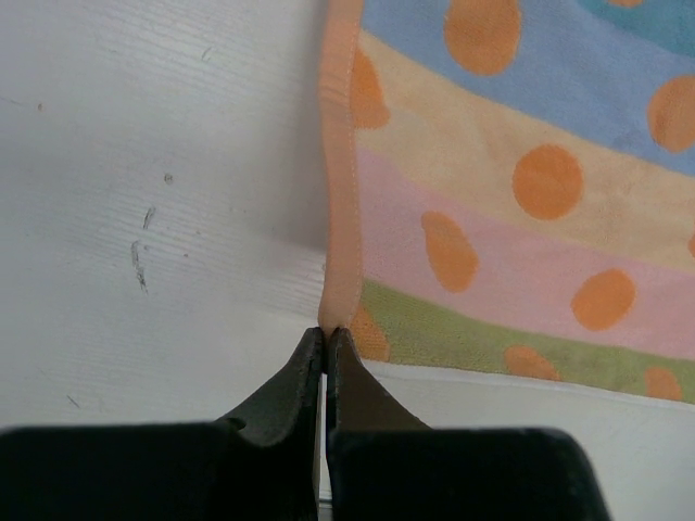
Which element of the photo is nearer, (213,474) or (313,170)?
(213,474)

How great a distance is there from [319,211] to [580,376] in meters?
0.213

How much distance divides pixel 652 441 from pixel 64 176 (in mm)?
426

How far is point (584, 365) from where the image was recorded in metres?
0.287

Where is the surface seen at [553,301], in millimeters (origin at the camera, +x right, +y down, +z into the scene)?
(126, 23, 266)

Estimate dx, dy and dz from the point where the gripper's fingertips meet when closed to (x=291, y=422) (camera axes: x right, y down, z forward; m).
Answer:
(-0.003, 0.003, -0.075)

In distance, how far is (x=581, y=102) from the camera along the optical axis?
235 millimetres

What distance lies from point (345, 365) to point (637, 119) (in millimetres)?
244

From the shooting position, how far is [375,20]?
0.670 ft

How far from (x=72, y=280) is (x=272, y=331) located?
10.5cm

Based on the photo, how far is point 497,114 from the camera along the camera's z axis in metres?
0.228

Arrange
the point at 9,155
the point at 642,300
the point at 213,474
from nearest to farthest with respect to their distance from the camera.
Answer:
the point at 213,474, the point at 9,155, the point at 642,300

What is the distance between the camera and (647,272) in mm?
274

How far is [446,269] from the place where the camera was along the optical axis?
0.804ft

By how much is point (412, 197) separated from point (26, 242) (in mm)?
196

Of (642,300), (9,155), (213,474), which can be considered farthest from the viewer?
(642,300)

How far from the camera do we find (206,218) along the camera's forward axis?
21.8 centimetres

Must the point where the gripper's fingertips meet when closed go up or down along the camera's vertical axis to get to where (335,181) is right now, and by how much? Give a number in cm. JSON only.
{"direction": "up", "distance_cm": 6.8}

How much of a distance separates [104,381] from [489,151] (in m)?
0.247

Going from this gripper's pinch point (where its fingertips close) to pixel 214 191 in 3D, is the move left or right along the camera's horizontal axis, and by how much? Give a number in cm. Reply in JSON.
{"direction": "left", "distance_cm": 6.3}

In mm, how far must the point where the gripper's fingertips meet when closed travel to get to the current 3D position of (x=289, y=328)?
100

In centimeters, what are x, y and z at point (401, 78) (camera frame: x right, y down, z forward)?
(2.4, -9.4, 21.3)

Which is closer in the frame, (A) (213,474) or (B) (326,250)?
(A) (213,474)

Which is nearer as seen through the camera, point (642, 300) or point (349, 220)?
point (349, 220)

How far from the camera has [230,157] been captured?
212 mm

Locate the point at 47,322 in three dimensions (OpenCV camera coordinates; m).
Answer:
(-0.160, 0.031, 0.217)

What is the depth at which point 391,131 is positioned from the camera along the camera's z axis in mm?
219
